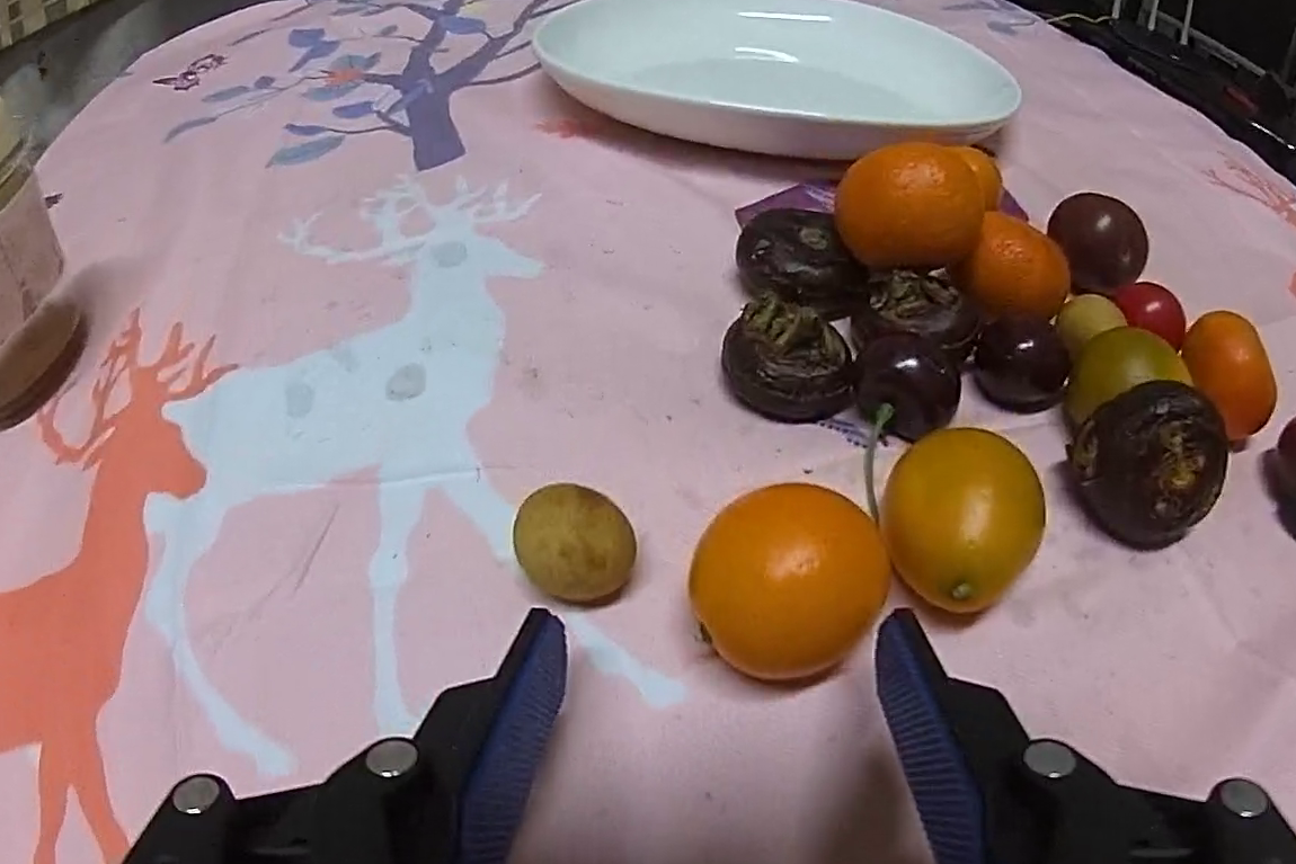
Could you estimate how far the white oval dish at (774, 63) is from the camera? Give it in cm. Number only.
36.0
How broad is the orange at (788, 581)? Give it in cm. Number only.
3.6
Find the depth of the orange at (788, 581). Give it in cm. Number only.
12.0
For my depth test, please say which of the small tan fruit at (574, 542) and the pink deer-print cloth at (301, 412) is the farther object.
pink deer-print cloth
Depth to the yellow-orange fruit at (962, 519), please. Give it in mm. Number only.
132
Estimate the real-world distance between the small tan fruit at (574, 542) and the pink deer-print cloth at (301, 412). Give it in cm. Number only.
10.4
